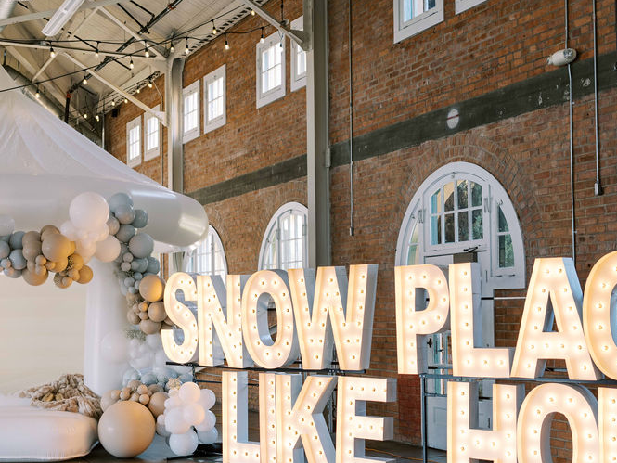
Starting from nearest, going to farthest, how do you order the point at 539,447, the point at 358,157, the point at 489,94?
the point at 539,447 → the point at 489,94 → the point at 358,157

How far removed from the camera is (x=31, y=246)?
21.8ft

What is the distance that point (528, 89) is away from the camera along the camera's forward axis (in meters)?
7.30

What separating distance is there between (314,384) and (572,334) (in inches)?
78.5

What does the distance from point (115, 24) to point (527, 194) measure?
864 cm

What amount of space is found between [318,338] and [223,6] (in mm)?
6782

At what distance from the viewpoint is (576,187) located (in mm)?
6795

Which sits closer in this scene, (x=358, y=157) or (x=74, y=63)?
(x=358, y=157)

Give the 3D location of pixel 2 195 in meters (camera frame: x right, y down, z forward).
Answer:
(-2.46, -0.29, 7.06)

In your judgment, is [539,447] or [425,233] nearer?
[539,447]

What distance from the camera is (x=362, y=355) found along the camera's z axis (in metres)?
6.33

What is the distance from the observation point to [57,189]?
23.6 feet

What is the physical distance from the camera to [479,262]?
25.6 feet

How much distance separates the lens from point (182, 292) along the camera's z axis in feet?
24.8

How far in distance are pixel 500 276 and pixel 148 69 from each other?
9.06 m

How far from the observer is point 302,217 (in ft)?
34.7

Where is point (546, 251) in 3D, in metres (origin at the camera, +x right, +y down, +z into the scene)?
(1.91, 0.17, 7.07)

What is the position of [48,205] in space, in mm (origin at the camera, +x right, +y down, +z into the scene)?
(-2109, -209, 7133)

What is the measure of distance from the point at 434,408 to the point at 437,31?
11.7ft

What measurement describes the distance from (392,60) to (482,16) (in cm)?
132

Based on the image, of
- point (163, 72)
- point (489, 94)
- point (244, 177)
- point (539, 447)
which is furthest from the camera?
point (163, 72)

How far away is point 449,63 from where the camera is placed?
8.16 m

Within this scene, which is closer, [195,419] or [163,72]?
[195,419]
